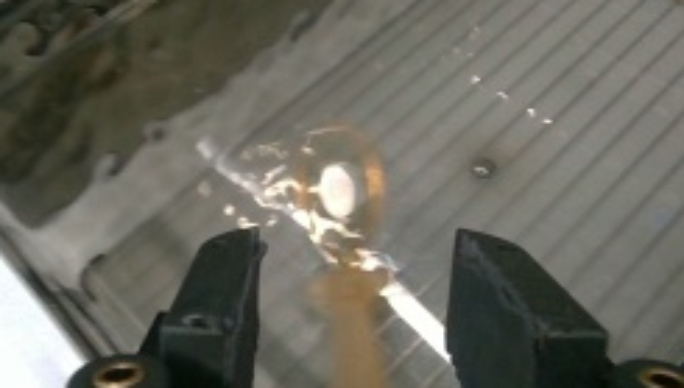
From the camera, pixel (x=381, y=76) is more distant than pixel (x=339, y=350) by 6cm.
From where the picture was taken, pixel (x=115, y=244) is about 21cm away.
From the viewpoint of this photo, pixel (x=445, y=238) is 20cm away.
